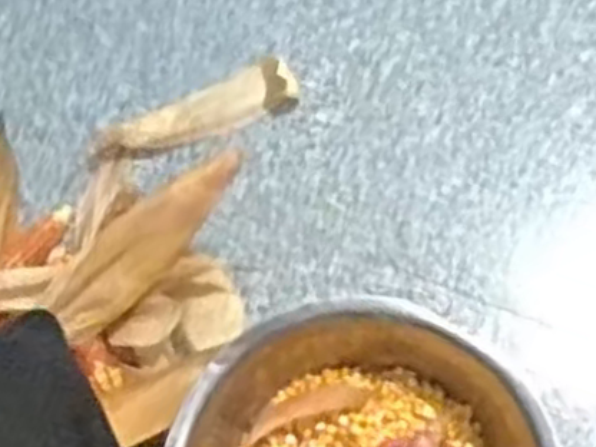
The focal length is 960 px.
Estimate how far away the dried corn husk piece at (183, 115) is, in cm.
102.2
